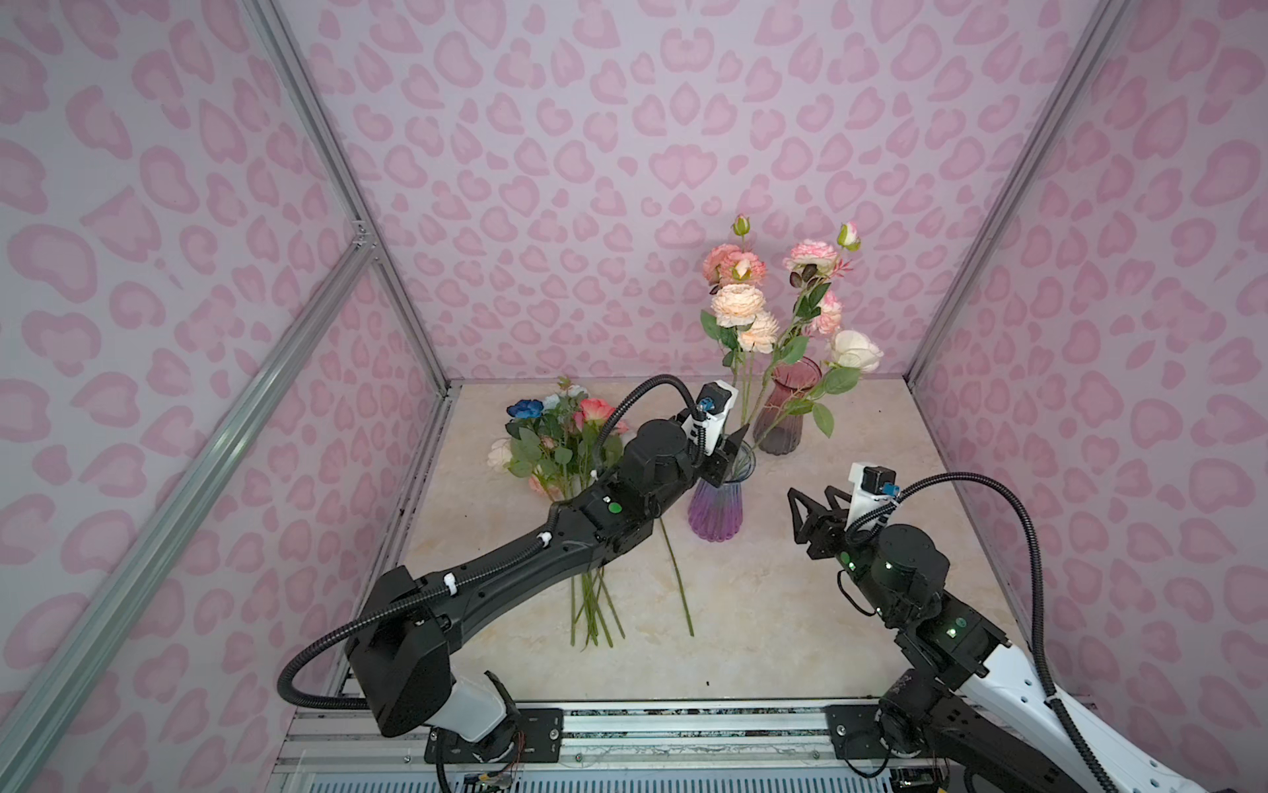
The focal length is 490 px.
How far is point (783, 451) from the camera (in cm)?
106.3
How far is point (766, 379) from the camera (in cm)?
77.3
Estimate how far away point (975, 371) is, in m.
1.058
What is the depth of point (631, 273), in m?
1.046
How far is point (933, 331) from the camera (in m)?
1.143
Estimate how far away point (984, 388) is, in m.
1.025
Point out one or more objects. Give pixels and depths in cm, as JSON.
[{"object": "aluminium base rail", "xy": [630, 736], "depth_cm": 76.2}, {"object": "red grey glass vase", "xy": [777, 431], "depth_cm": 104.0}]
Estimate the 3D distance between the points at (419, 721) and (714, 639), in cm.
51.0
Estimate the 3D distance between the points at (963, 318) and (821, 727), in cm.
86.3
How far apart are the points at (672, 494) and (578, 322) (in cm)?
65.4
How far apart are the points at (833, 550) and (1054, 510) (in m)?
0.490
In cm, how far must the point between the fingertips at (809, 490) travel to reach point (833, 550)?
10.7
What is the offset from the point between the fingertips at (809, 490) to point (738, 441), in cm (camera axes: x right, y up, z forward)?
-12.1, 7.6, -8.9
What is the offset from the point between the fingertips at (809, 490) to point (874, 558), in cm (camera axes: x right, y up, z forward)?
2.1, -5.6, -16.8
